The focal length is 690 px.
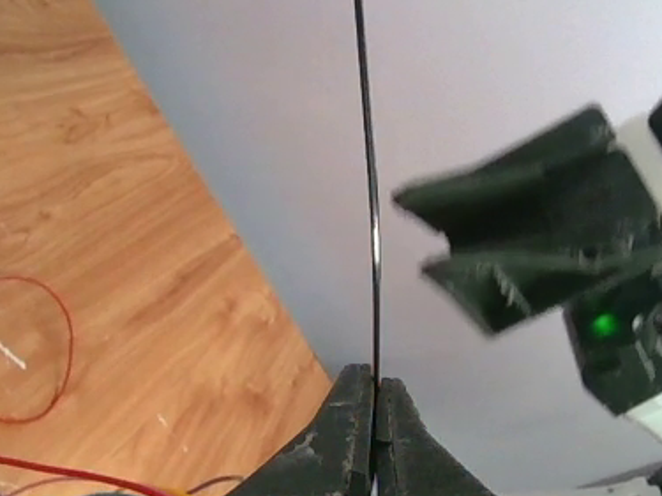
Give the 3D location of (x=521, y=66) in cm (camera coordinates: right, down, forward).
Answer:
(21.1, -20.1, 76.6)

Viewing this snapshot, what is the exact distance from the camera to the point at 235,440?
65.3 centimetres

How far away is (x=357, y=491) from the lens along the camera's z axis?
0.082 m

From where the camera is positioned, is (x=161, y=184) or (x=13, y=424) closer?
(x=13, y=424)

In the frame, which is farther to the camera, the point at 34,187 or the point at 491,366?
the point at 491,366

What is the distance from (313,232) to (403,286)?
5.32 inches

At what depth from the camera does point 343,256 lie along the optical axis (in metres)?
0.888

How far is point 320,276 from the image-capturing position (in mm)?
903

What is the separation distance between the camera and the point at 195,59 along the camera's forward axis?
848mm

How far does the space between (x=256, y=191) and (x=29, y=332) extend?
42.0 cm

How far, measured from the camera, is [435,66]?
787 mm

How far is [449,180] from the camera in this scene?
1.038 feet

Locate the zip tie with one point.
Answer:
(375,223)

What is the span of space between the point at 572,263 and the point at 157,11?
676mm

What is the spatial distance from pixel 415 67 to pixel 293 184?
0.670ft

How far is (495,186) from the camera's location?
328 mm

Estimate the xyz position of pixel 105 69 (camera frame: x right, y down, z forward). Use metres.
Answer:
(-0.235, -0.185, 0.748)
